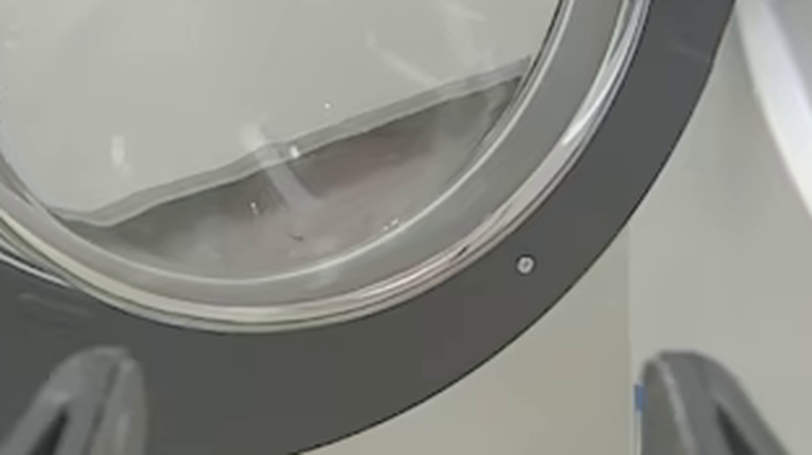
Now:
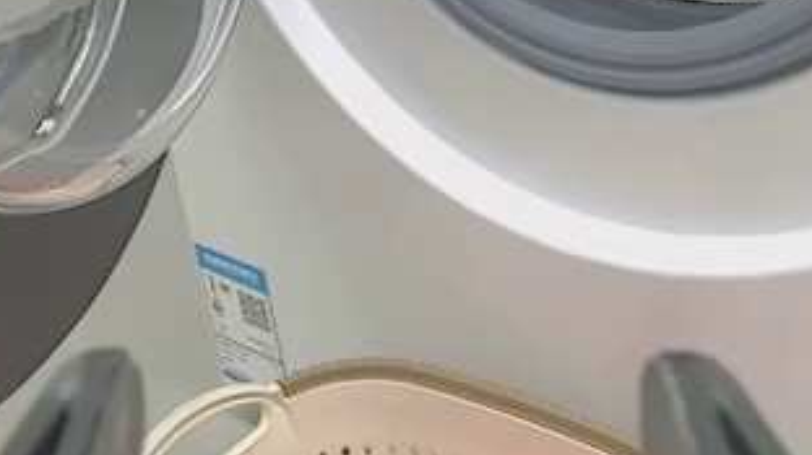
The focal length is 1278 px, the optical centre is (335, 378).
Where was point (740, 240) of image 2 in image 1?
out of view
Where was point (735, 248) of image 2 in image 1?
out of view
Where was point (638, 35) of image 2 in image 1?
out of view
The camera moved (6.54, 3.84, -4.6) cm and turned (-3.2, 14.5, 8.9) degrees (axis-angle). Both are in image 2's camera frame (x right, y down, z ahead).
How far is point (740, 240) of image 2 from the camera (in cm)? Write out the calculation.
Same point in image 1: out of view, so can't triangulate
Estimated depth ≈ 52.5 cm
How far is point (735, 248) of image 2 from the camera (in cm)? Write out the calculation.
Same point in image 1: out of view, so can't triangulate
Estimated depth ≈ 52.6 cm
